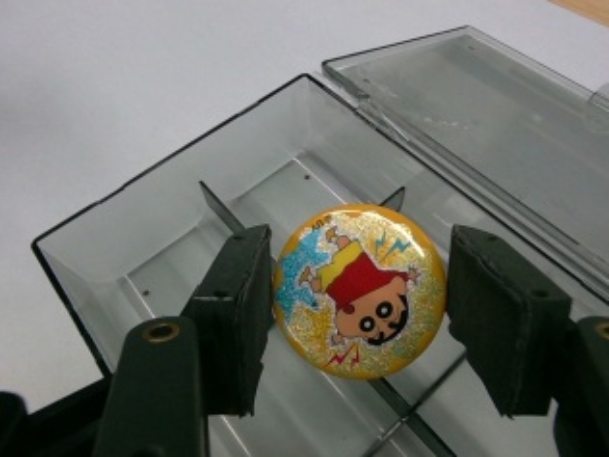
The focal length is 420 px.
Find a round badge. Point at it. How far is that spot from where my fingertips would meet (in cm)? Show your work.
Where the fingertips would meet: at (355, 263), depth ≈ 11.2 cm
Round badge: at (359, 282), depth ≈ 8.9 cm
Ahead = object depth - fingertip depth = 8.9 - 11.2 = -2.3 cm
Right of the fingertips ≈ -0.1 cm
Down from the fingertips ≈ 0.2 cm
Straight-line distance = √(ahead² + right² + down²) = √((-2.3)² + (-0.1)² + 0.2²) = 2.3 cm
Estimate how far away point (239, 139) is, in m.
0.171
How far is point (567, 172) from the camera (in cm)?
19.1
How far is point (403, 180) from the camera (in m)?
0.164
